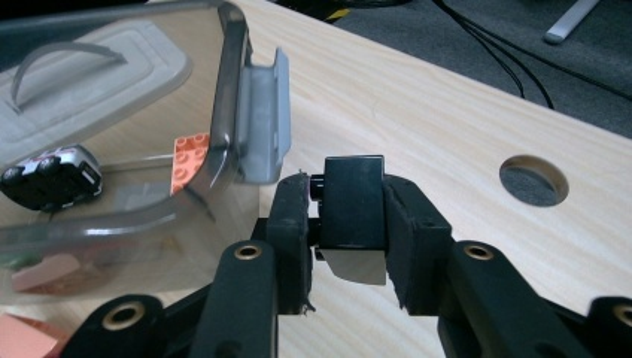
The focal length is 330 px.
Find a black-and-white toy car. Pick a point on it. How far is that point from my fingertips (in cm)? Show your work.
Where the fingertips would meet: at (341, 197), depth ≈ 11.2 cm
Black-and-white toy car: at (51, 178), depth ≈ 25.1 cm
Ahead = object depth - fingertip depth = 25.1 - 11.2 = 13.9 cm
Right of the fingertips ≈ -21.5 cm
Down from the fingertips ≈ -0.7 cm
Total distance = √(ahead² + right² + down²) = √(13.9² + (-21.5)² + (-0.7)²) = 25.6 cm
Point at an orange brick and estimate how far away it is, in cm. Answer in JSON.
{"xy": [190, 160], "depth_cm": 26.7}
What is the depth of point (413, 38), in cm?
140.1
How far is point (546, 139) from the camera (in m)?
0.278
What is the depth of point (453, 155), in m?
0.277
